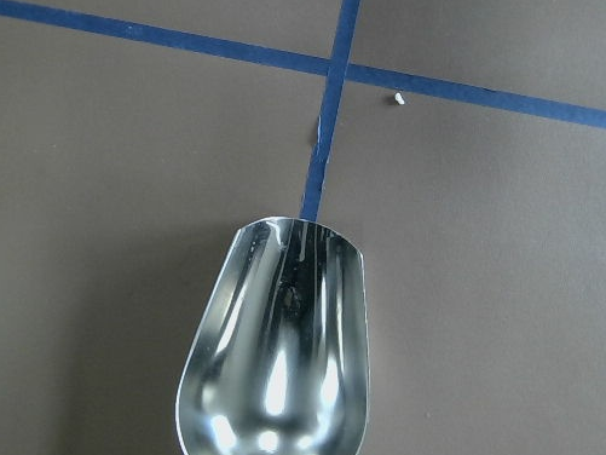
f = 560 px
Prompt: What depth does the camera see the metal scoop at (x=273, y=379) at?
Response: 30.0 cm

Prompt: How far from the camera would you say the spot at pixel (x=324, y=74) is?
Response: 32.3 cm

Prompt: Along the viewing direction, how far away is the spot at pixel (x=315, y=1)?
Response: 32.3 cm

Prompt: Find the distance between the spot at pixel (x=19, y=409) and the camera.
Response: 32.0 cm

